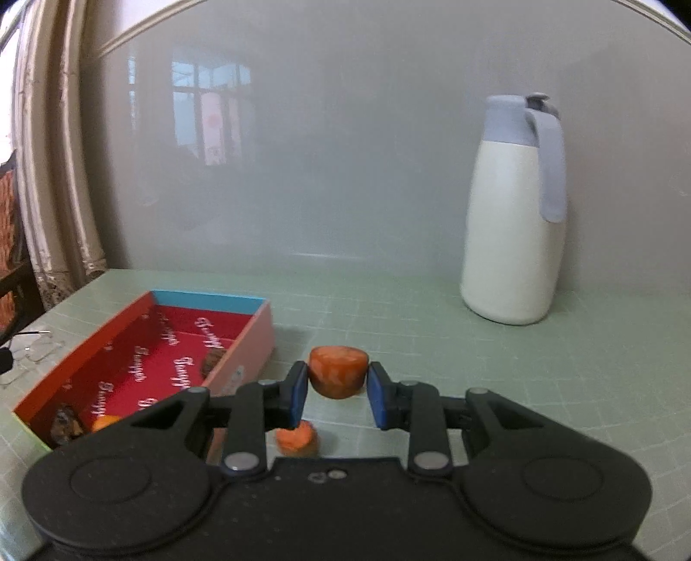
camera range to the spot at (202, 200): 21.4 inches
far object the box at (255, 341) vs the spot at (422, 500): the box at (255, 341)
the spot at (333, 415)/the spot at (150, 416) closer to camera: the spot at (150, 416)
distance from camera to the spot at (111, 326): 11.5 inches
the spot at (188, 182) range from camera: 21.0 inches
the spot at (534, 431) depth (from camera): 2.4 inches
